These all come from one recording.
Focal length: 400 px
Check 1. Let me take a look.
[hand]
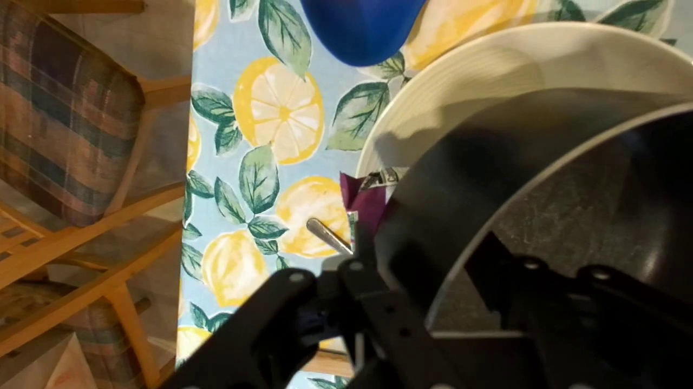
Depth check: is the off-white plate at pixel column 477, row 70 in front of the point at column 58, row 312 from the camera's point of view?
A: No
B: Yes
B: Yes

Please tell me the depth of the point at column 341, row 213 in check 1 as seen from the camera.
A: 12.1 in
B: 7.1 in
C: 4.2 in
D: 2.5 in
A: 12.1 in

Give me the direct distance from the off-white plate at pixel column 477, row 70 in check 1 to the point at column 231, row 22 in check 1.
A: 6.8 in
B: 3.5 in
A: 6.8 in

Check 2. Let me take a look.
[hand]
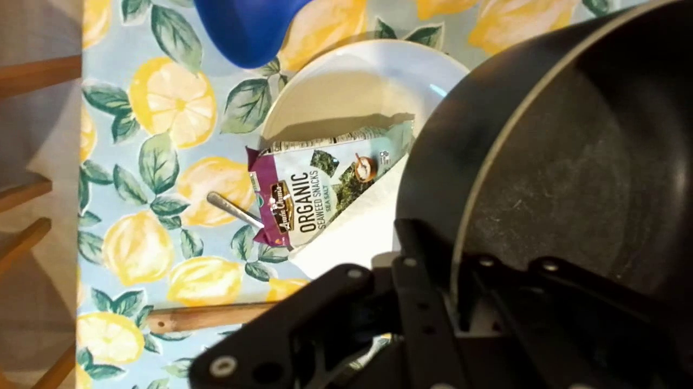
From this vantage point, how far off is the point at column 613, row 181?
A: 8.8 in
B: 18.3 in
A: 8.8 in

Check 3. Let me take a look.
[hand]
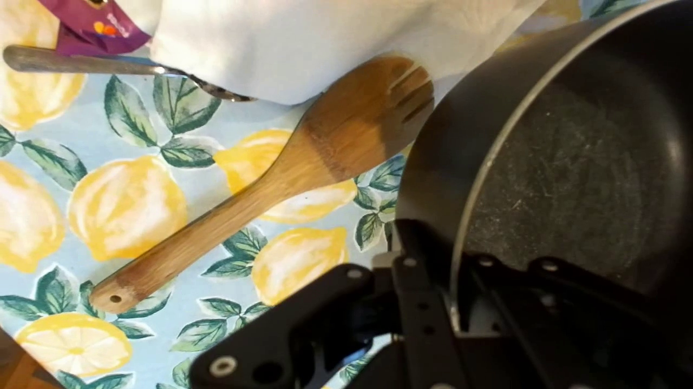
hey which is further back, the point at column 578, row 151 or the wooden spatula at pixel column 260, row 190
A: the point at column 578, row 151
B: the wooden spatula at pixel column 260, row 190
B: the wooden spatula at pixel column 260, row 190

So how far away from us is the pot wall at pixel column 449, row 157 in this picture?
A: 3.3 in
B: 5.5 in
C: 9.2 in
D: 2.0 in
B: 5.5 in

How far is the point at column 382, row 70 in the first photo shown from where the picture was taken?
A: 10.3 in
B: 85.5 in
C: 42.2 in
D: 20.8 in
A: 10.3 in

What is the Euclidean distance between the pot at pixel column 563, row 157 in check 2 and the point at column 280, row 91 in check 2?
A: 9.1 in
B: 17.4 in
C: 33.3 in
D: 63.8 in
A: 9.1 in

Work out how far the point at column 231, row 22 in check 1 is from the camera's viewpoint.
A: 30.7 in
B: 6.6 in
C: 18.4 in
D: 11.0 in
D: 11.0 in

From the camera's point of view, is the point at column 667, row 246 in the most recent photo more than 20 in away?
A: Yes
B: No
B: No

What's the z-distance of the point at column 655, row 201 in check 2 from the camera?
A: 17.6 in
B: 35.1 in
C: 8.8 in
C: 8.8 in

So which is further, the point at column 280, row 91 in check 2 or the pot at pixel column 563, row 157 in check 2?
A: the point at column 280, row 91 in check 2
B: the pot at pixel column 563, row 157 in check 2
A: the point at column 280, row 91 in check 2

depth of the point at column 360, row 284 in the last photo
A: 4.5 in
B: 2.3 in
A: 4.5 in

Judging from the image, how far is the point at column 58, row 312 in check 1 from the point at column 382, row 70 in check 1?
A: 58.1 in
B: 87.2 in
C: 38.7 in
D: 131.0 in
C: 38.7 in

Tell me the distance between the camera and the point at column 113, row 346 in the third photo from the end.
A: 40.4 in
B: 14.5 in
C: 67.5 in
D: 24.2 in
A: 40.4 in

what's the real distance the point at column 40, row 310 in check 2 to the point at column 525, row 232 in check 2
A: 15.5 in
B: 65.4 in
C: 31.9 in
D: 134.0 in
B: 65.4 in

